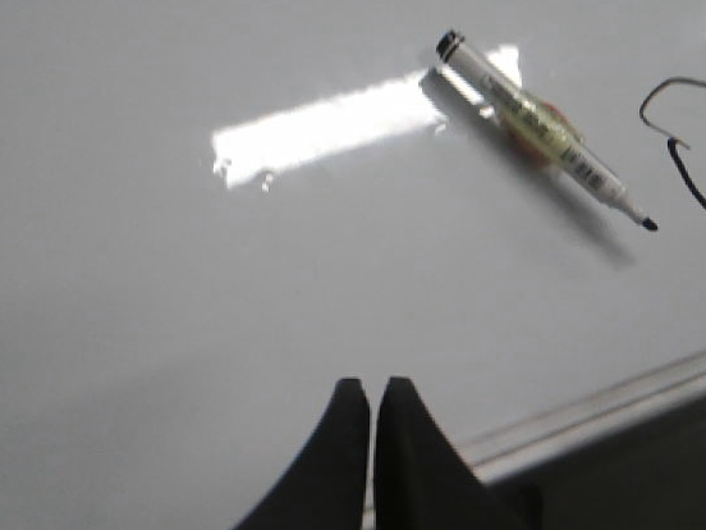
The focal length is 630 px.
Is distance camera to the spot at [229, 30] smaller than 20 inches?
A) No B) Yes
B
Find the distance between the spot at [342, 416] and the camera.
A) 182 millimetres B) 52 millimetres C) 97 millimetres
C
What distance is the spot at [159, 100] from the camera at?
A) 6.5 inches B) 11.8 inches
B
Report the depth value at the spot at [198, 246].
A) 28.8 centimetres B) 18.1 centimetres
A
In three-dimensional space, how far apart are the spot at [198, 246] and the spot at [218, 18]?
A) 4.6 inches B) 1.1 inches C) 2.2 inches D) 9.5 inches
A
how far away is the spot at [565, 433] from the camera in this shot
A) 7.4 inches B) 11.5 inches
B
